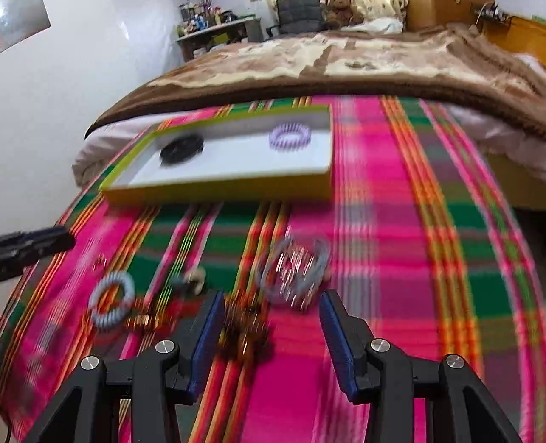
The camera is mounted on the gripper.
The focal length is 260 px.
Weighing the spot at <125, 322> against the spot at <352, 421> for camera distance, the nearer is the spot at <352, 421>.
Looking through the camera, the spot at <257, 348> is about 0.136 m away.
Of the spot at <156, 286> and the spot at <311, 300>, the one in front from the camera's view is the spot at <311, 300>.
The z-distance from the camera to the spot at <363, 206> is 0.215 m.
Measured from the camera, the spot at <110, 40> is 1.265 m away.
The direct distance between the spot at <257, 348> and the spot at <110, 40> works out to 2.134 m.
